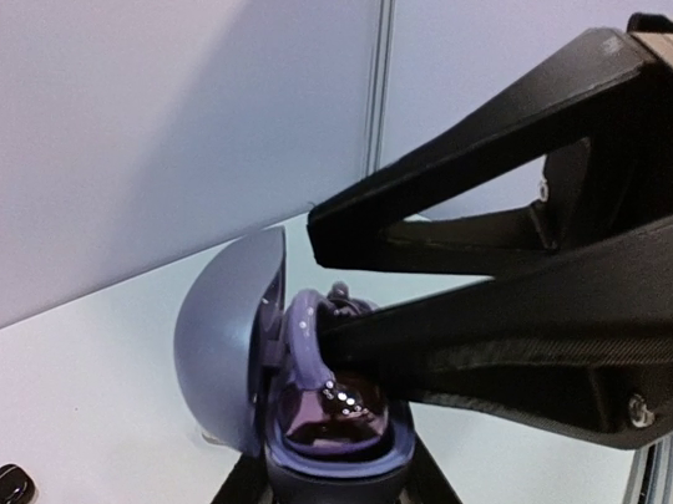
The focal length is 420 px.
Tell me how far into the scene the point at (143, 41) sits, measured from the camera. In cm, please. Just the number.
48.7
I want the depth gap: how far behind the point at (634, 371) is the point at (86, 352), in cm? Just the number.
38.7
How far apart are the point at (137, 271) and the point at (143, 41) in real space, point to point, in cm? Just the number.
35.0
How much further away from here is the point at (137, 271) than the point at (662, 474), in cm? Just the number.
29.2
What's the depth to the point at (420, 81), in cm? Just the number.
86.0
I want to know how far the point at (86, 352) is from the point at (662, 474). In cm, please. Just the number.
69.0
